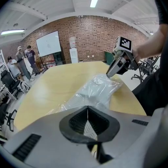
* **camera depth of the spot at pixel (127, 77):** 57.5 inches.
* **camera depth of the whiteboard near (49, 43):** 58.0 inches.
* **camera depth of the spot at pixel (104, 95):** 6.9 inches.
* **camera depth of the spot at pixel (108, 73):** 7.7 inches.
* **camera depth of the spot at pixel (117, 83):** 8.7 inches.
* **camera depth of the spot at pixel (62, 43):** 73.3 inches.
